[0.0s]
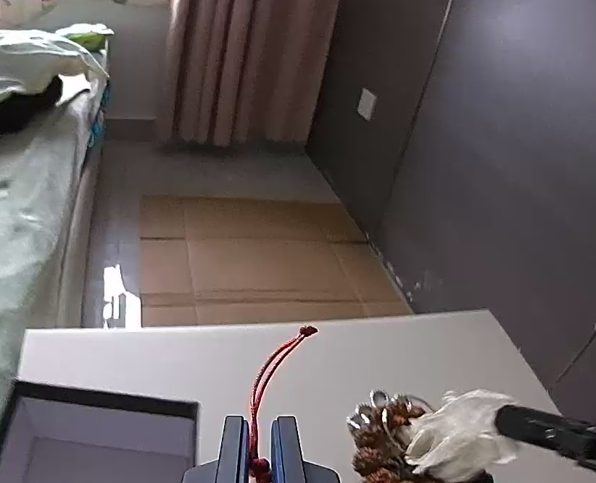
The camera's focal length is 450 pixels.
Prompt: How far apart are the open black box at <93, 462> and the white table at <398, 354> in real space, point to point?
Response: About 25.0 cm.

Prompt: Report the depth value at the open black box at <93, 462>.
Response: About 21.6 cm.

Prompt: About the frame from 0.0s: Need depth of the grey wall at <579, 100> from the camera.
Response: About 66.2 cm.

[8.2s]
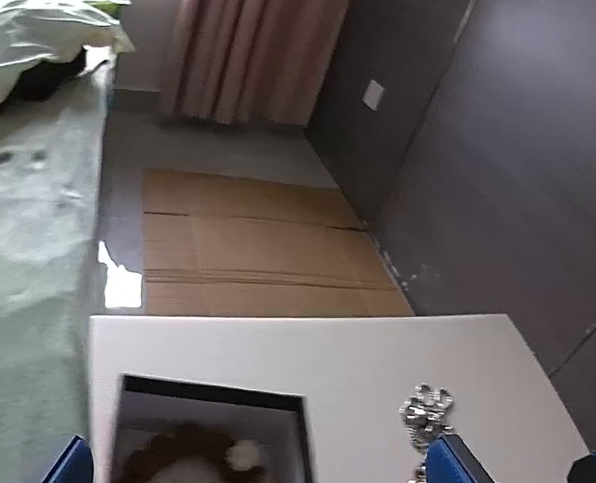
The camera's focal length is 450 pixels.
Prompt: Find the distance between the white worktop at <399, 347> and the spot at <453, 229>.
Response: About 74.2 cm.

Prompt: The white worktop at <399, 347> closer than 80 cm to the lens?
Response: Yes.

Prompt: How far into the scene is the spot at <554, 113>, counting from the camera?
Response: About 78.0 cm.

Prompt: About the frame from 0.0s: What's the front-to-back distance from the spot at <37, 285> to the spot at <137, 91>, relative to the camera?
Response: About 119.6 cm.

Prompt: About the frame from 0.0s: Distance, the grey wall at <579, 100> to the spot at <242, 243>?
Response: About 91.2 cm.

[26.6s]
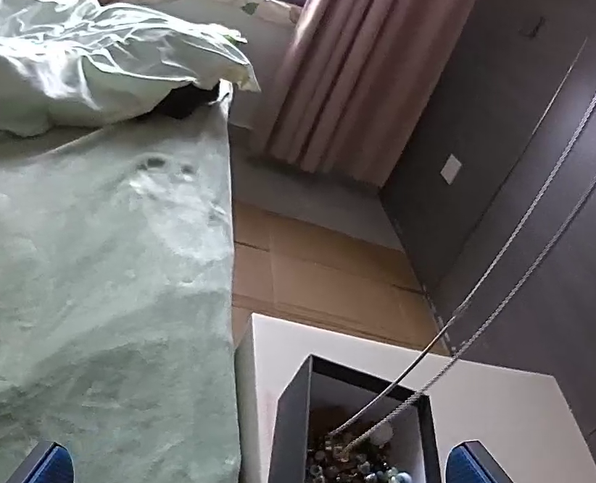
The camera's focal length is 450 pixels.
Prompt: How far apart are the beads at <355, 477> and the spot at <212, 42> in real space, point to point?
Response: About 76.0 cm.

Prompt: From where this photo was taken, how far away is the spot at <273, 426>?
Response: About 30.3 cm.

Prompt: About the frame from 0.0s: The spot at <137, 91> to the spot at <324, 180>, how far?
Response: About 79.2 cm.

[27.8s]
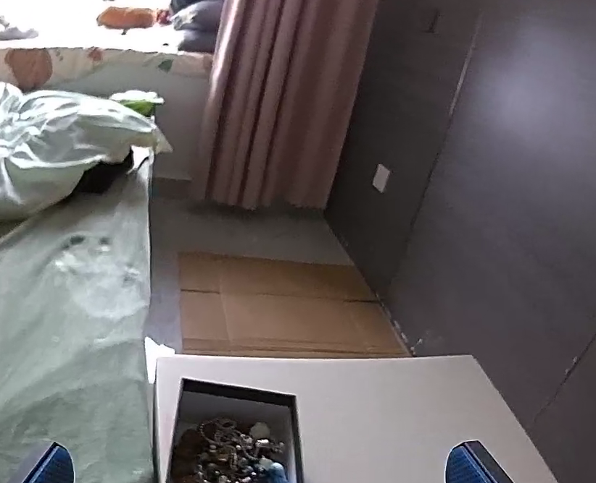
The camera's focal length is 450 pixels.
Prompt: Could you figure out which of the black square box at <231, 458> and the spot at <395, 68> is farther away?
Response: The spot at <395, 68>.

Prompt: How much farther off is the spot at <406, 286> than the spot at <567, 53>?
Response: About 56.1 cm.

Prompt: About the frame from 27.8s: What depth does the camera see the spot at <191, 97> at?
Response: About 170.9 cm.

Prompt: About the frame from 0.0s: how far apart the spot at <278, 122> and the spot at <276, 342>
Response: About 147.0 cm.

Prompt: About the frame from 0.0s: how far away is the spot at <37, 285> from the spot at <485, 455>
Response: About 39.4 cm.

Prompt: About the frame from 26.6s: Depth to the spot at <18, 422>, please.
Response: About 22.1 cm.

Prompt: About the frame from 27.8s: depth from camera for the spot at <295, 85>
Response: About 165.6 cm.

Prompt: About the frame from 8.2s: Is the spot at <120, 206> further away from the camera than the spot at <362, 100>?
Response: No.

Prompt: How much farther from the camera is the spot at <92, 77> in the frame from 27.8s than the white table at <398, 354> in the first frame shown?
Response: 119.2 cm.

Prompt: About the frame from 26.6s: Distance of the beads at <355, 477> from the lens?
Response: About 26.7 cm.

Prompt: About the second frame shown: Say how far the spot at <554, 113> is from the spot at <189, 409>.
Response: About 88.5 cm.

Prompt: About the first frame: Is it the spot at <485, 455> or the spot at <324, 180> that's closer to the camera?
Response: The spot at <485, 455>.

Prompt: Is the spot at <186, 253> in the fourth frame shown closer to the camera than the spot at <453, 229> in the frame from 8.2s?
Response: No.

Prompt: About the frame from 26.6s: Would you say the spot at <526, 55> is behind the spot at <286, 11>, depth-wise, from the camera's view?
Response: No.

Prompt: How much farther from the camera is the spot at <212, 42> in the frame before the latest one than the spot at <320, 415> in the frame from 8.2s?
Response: 47.1 cm.

